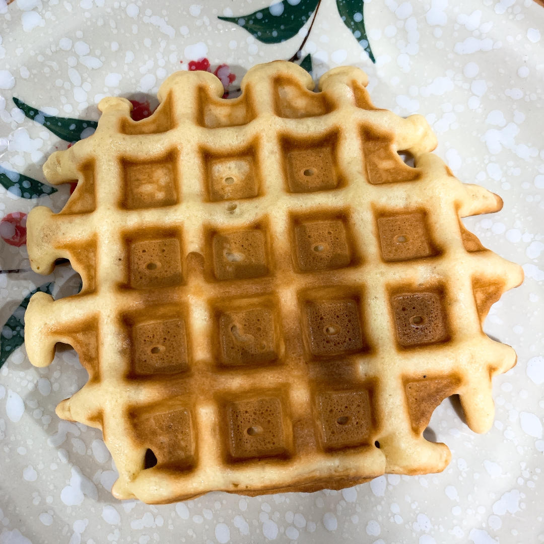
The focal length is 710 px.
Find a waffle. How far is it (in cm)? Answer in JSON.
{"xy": [265, 285], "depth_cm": 22.3}
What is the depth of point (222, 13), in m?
0.27
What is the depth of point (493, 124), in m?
0.26
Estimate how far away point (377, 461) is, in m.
0.22
